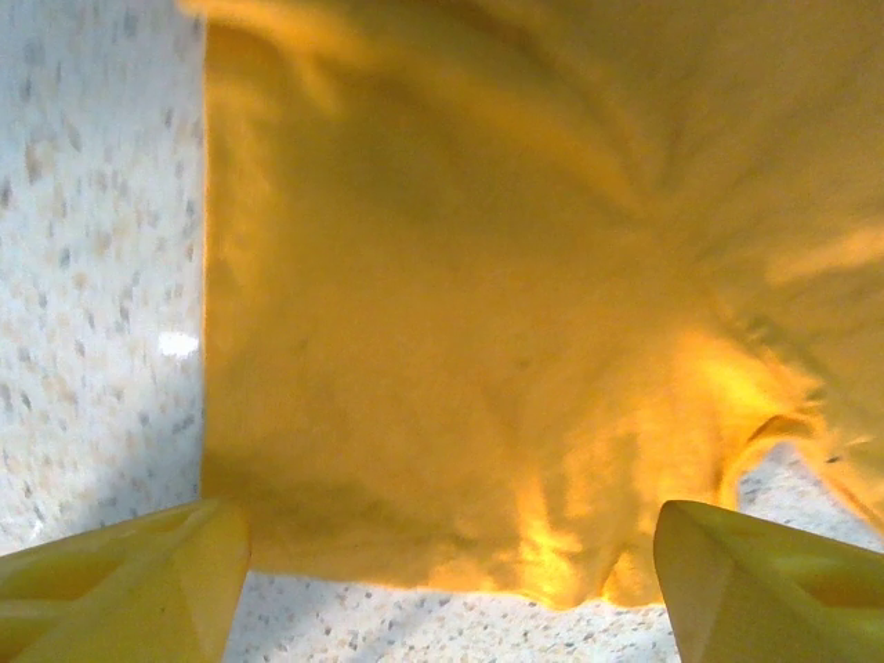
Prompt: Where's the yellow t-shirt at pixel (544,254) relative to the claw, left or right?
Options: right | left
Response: right

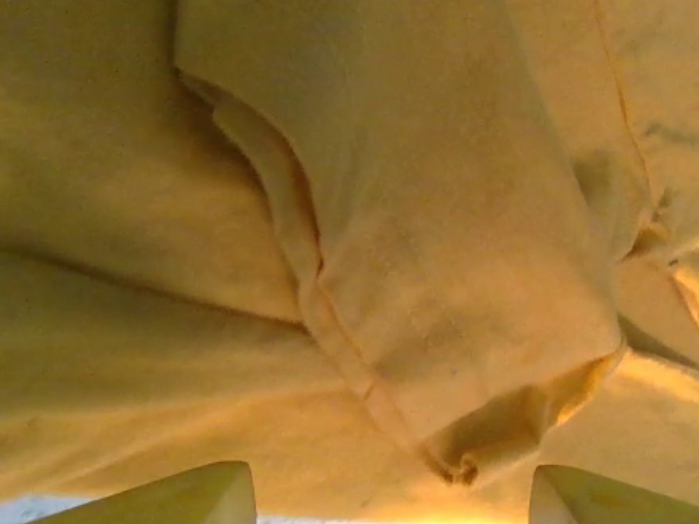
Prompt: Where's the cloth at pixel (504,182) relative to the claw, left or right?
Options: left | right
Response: right

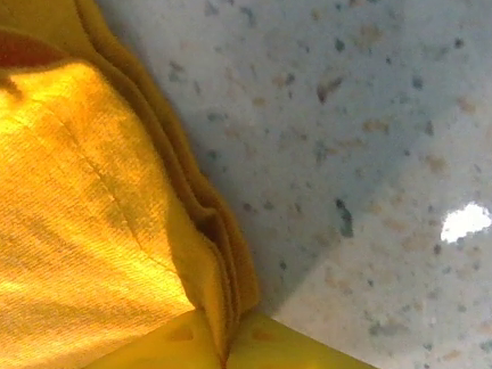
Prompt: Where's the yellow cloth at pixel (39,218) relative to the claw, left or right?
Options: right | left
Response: left

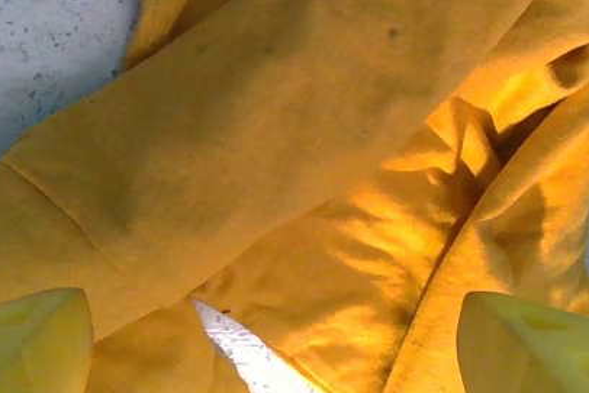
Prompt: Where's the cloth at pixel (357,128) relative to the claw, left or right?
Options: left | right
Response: right

